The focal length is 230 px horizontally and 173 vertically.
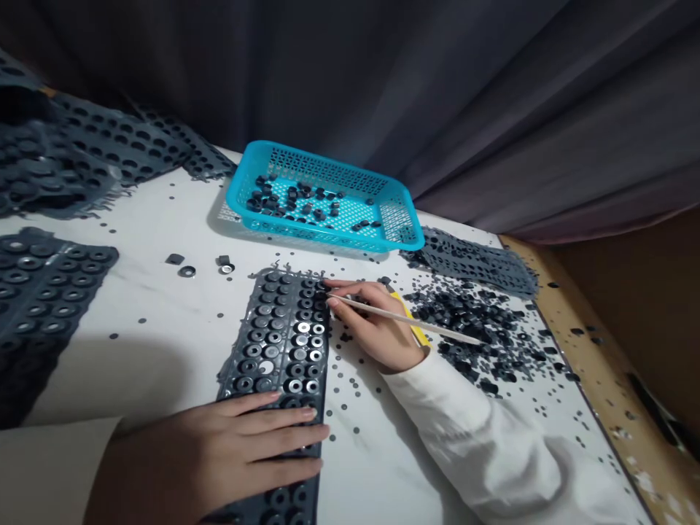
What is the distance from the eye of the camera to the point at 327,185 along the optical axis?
406 millimetres

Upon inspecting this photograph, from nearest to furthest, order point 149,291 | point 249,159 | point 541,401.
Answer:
point 149,291, point 249,159, point 541,401

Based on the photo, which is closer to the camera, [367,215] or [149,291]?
[149,291]

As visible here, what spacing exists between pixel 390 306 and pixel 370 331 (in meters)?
0.038

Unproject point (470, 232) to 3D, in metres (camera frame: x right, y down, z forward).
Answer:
(0.270, -0.095, 0.574)

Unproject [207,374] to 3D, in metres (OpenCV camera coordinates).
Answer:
(-0.129, 0.134, 0.191)

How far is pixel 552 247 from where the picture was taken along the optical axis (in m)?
0.681

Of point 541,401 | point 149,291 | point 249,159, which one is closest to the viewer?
point 149,291

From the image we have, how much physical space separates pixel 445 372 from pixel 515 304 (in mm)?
334

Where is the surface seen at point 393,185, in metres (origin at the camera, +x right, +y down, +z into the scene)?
(0.077, -0.189, 0.430)

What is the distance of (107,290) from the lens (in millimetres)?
184

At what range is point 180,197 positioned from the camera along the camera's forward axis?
26.8 cm

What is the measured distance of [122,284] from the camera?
0.192 m

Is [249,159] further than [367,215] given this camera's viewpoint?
No

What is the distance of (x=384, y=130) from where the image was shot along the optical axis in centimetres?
34.5

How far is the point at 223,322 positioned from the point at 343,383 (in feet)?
0.503

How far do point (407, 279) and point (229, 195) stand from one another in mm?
302

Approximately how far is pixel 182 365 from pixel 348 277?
0.739 feet

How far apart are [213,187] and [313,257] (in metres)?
0.201

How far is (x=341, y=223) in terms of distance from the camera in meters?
0.388

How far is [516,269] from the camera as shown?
0.535m

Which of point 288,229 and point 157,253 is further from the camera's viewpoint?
point 288,229

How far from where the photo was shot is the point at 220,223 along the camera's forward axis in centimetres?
27.8
